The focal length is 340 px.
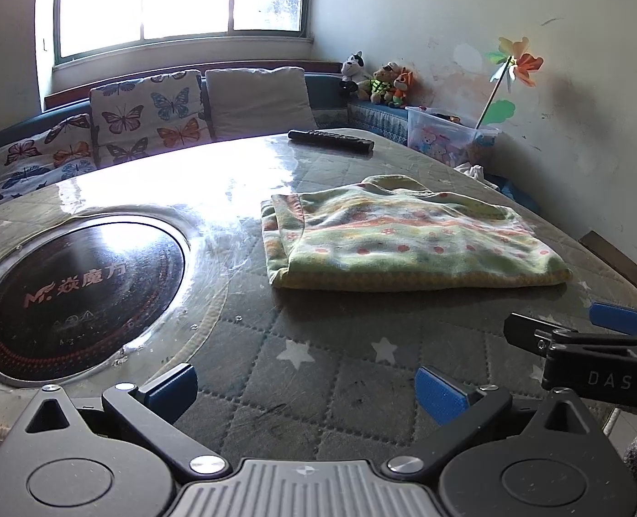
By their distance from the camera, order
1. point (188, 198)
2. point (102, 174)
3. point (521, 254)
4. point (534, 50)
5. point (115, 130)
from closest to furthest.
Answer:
point (521, 254)
point (188, 198)
point (102, 174)
point (534, 50)
point (115, 130)

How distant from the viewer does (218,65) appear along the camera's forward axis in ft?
6.507

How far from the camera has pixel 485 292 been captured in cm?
27.7

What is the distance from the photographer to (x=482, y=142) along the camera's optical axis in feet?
4.419

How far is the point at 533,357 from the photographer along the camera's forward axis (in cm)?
21.5

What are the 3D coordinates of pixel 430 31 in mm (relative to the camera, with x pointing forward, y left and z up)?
(1531, -636, 1297)

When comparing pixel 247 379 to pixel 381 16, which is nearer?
pixel 247 379

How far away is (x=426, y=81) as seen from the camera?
1.695 m

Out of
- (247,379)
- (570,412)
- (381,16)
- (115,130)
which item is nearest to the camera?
(570,412)

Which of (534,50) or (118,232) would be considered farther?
(534,50)

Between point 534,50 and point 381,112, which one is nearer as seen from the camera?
point 534,50

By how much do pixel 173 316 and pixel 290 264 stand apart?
0.094 metres

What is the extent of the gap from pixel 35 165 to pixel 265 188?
150.0 centimetres

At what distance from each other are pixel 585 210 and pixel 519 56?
71.6 centimetres

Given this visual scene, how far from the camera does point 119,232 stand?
322 millimetres

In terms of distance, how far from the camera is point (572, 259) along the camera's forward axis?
1.134 ft

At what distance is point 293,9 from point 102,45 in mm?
1569

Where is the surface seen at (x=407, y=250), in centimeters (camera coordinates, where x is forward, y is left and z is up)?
(27.4, -7.3, 0.7)

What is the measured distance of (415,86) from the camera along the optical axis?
177.1 centimetres

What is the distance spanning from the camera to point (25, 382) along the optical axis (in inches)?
6.27

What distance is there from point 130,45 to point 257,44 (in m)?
0.981

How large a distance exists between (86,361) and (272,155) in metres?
0.432

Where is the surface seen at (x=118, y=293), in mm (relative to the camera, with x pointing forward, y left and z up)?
(245, 165, -26)
